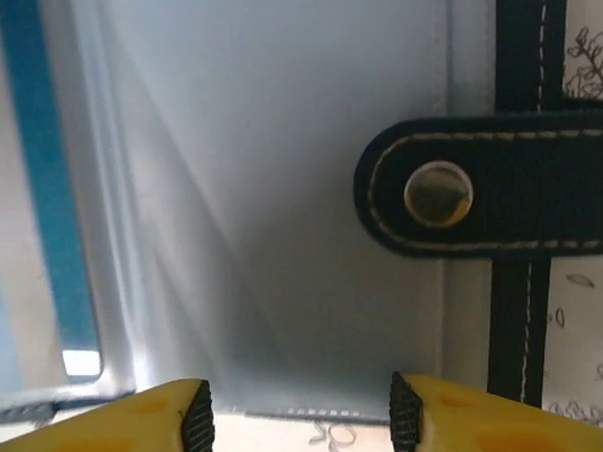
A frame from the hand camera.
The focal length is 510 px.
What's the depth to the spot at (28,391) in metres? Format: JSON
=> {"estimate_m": 0.109}
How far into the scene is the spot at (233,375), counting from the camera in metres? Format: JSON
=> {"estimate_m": 0.109}
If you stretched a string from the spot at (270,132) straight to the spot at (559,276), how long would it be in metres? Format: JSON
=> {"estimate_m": 0.059}
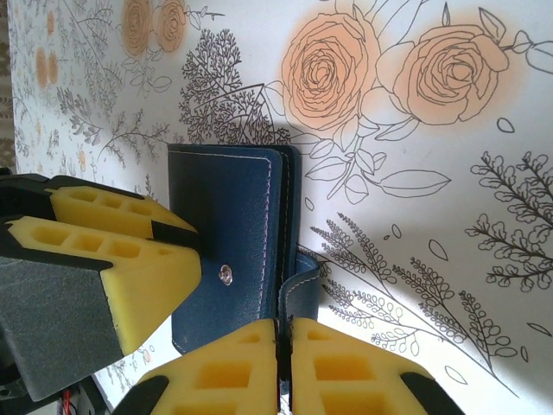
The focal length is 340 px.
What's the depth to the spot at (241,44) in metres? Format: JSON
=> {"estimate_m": 0.142}
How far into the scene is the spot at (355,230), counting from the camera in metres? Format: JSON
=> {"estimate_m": 0.115}
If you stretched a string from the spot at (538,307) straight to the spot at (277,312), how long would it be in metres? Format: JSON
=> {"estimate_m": 0.080}
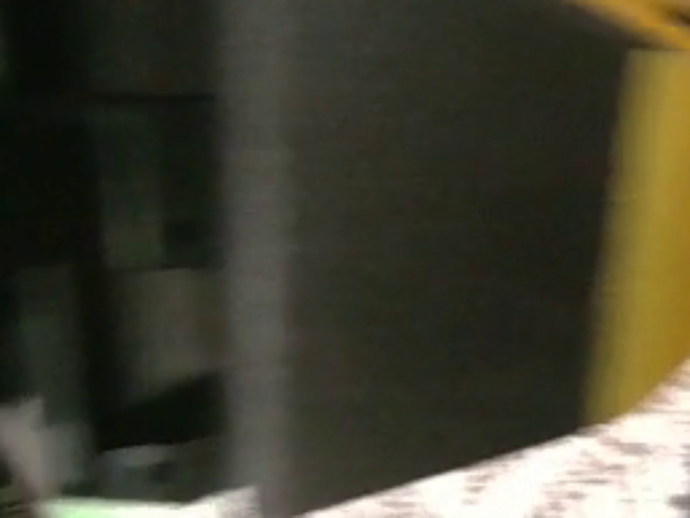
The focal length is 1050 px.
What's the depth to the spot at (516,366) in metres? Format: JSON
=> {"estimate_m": 0.093}
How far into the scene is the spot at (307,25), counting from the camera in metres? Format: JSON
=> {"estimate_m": 0.082}
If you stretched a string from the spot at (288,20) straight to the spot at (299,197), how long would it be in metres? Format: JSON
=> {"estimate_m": 0.014}
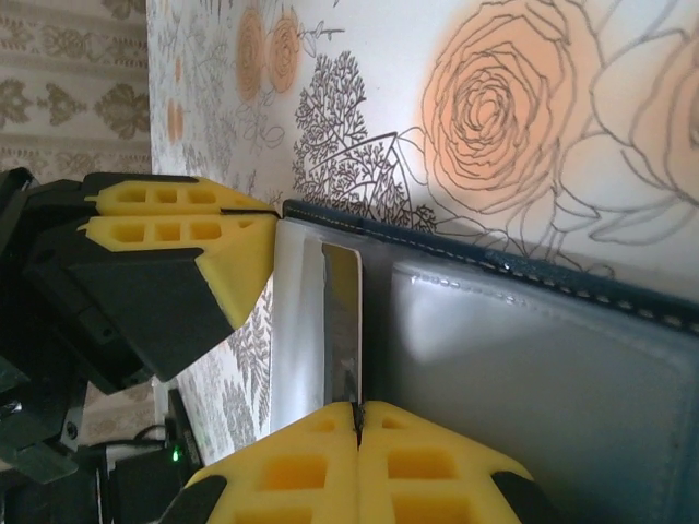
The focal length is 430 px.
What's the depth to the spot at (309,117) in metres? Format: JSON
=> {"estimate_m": 0.144}
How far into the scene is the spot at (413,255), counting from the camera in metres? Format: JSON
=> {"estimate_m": 0.099}
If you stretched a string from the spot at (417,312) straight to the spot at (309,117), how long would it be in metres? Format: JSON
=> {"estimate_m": 0.083}
